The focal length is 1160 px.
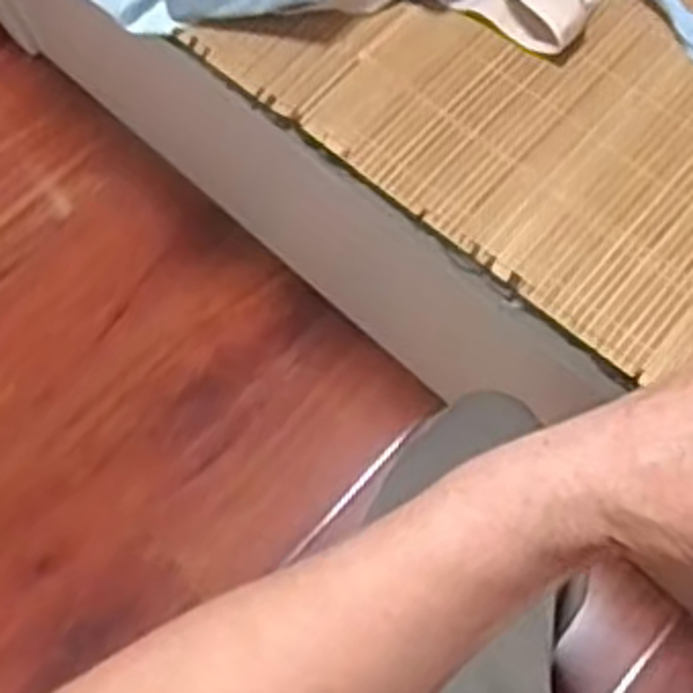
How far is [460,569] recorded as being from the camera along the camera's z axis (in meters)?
0.351

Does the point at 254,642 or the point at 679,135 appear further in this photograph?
the point at 679,135

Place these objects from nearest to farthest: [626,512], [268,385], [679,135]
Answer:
[626,512]
[679,135]
[268,385]

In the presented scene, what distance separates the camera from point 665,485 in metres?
0.333

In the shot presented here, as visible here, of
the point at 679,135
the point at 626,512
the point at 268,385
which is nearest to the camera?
the point at 626,512

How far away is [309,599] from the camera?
0.363 m

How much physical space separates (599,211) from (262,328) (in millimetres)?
528

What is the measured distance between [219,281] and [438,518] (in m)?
0.882

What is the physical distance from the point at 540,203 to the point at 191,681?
0.464m

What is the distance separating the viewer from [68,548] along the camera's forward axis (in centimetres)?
114.7

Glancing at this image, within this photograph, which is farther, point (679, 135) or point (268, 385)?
point (268, 385)

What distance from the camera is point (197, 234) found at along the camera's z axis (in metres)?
1.232

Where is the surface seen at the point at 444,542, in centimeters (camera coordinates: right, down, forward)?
(3.0, 5.8, 35.3)

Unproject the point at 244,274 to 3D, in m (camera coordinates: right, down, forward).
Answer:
(-0.104, -0.076, 1.215)

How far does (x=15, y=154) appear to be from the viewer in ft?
4.307

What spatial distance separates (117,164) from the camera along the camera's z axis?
1282 mm

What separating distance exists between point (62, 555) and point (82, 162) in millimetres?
423

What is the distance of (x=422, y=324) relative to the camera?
118.3 centimetres

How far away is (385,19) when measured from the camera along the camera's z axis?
80.6cm

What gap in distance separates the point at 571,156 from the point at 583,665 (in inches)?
19.89

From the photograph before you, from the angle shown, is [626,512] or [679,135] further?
[679,135]

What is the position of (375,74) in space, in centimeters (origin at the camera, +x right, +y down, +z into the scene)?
(2.0, -18.9, 79.3)

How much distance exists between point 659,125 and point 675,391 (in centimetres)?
45.9
